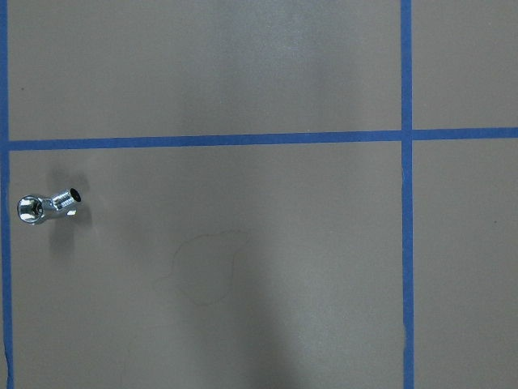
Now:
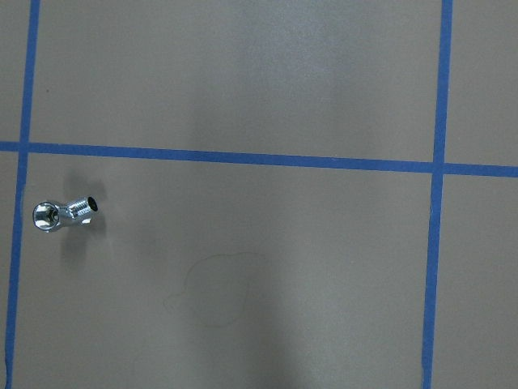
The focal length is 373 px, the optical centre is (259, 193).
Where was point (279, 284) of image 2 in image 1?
[263, 258]
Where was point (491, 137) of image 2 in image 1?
[456, 101]
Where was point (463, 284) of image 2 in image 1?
[438, 244]
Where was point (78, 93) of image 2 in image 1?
[53, 88]
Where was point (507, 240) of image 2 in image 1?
[477, 199]
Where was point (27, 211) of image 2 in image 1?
[11, 206]
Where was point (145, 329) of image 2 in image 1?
[137, 312]
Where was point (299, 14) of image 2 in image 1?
out of view
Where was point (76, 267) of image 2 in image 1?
[66, 258]
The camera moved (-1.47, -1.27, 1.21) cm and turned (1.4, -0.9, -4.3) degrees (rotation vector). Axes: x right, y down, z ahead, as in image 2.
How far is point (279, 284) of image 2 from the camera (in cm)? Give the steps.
In image 1: (263, 258)
Lens distortion: small
Without the rotation = (263, 258) rotated by (-1.4, 0.9, 4.3) degrees = (264, 268)
Shift in y = 268 - 284 = -16 px
Pixels from centre = 268 - 193 = 75 px
Depth = (focal length · move down - pixels from centre · move ahead) / shift = (373 · (-1.27) - 75 · 1.21) / (-16) = (-473.71 - 90.75) / (-16) = -564.46 / (-16) = 35.3 cm
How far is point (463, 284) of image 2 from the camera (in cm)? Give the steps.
In image 1: (438, 244)
Lens distortion: small
Without the rotation = (438, 244) rotated by (-1.4, 0.9, 4.3) degrees = (441, 267)
Shift in x = 441 - 463 = -22 px
Pixels from centre = 441 - 259 = 182 px
Depth = (focal length · move right - pixels from centre · move ahead) / shift = (373 · (-1.47) - 182 · 1.21) / (-22) = (-548.31 - 220.22) / (-22) = -768.53 / (-22) = 34.9 cm
